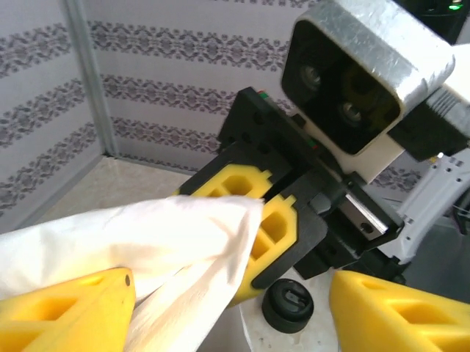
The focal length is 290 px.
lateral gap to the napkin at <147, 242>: 2.7 centimeters left
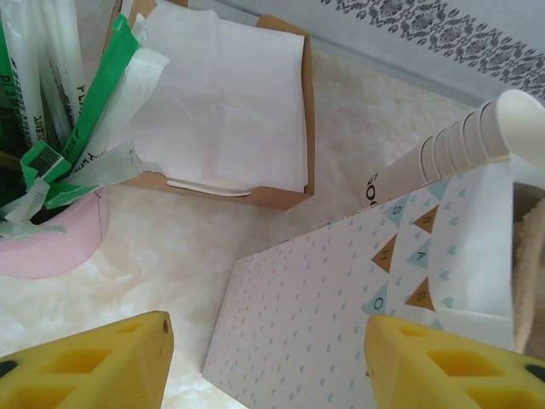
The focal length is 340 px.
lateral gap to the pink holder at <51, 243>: 12.1 centimeters left
